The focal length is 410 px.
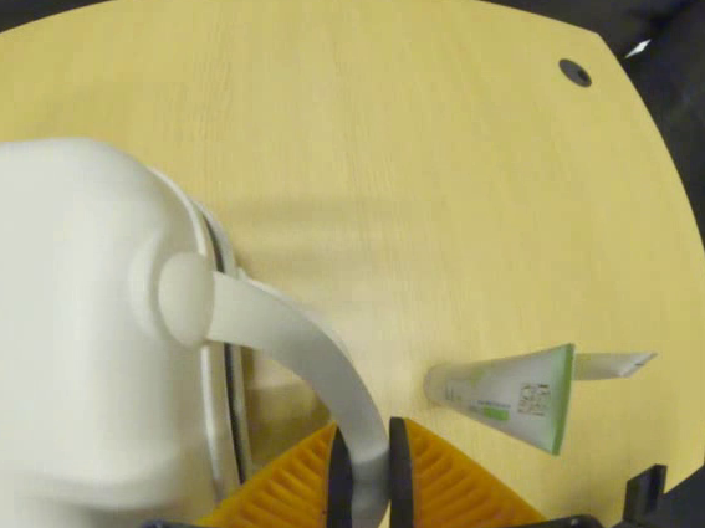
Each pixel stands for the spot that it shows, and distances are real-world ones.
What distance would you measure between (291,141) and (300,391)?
245 millimetres

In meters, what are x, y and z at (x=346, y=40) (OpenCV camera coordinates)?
(-0.010, -0.291, 0.391)

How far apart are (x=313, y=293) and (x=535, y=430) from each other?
0.203 metres

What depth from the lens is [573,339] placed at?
0.349 metres

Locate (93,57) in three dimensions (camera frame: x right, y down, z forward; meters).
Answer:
(-0.305, -0.269, 0.329)

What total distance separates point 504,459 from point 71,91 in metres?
0.612

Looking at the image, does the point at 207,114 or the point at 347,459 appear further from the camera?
the point at 207,114

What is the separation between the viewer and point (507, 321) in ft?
1.116

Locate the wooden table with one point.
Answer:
(397, 139)

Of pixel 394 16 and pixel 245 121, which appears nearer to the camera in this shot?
pixel 245 121

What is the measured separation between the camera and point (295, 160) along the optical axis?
0.341 metres

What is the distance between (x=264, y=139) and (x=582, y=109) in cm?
42.1

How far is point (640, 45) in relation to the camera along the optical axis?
642 millimetres

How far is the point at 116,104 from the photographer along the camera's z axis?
1.057ft

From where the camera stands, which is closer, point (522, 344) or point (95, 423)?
point (95, 423)

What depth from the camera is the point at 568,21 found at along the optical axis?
624 mm

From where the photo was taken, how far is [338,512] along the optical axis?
82mm

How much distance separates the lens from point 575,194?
395mm

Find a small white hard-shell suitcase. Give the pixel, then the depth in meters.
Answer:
[36,350], 0.079 meters
